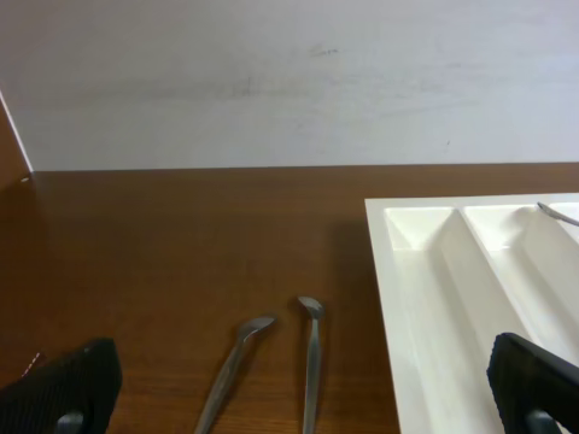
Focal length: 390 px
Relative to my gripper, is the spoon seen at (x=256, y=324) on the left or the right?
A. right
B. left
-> B.
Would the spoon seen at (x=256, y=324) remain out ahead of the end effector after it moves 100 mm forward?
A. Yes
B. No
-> A.
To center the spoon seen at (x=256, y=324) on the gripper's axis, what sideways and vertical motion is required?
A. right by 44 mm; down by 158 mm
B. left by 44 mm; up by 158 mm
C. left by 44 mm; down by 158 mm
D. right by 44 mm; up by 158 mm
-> C.
